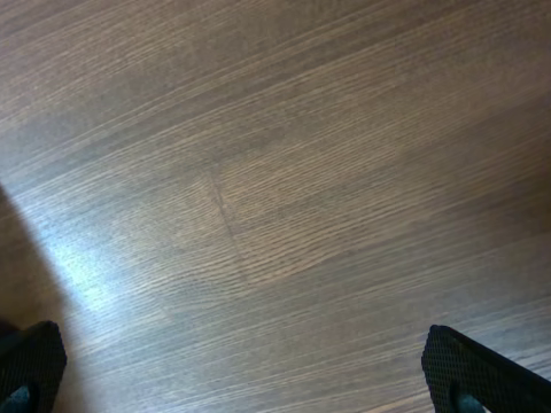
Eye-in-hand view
Roughly how far is the surface at (435, 124) from the surface at (129, 65) in the actual scene? I need it in m. Reply in plain English. The segment joining the surface at (435, 124) and the surface at (129, 65) has a length of 0.244 meters.
So how far away from us is the surface at (490, 318) in this picture? I need it in m. Reply in plain English. From the viewpoint of this photo, the surface at (490, 318) is 0.287 meters away.
Estimate the camera's range to the surface at (534, 224). I need it in m. Reply in plain English. The distance between the lens and the surface at (534, 224) is 0.284 meters.
Between the surface at (490, 318) and the surface at (499, 189), how far is it? I need it in m. Reply in plain English. The surface at (499, 189) and the surface at (490, 318) are 0.095 meters apart.
Next, the distance between the surface at (534, 224) and the surface at (304, 341). I need it in m. Reply in plain English. The straight-line distance between the surface at (534, 224) and the surface at (304, 341) is 0.189 meters.
How far away does the surface at (129, 65) sit from the point where this was shot? I need it in m. Reply in plain English. The distance between the lens and the surface at (129, 65) is 0.295 meters.
